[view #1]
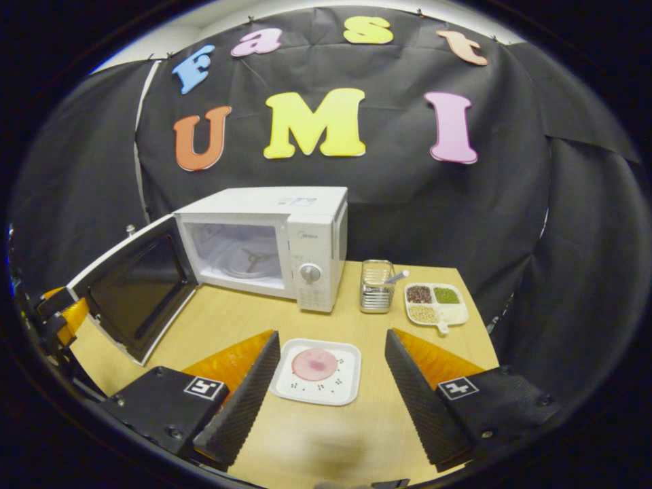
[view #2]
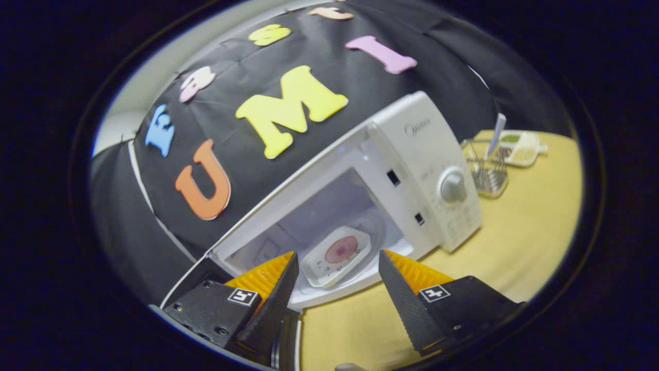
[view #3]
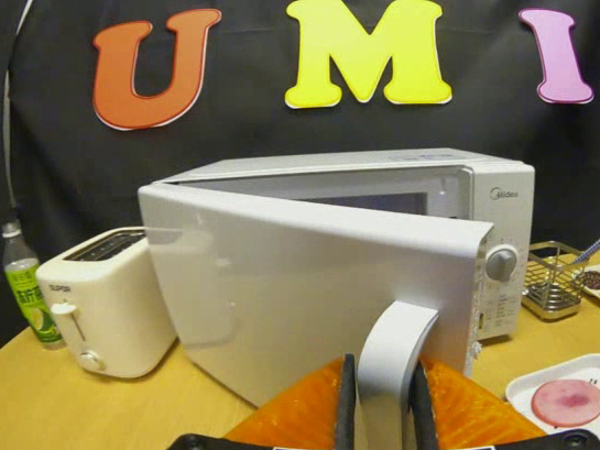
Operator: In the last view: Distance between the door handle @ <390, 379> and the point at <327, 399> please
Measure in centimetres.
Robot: 2.6
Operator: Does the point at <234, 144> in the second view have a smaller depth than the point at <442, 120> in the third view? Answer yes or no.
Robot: Yes.
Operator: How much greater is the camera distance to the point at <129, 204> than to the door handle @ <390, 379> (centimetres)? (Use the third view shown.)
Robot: 57.6
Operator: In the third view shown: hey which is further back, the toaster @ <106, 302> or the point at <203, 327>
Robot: toaster @ <106, 302>
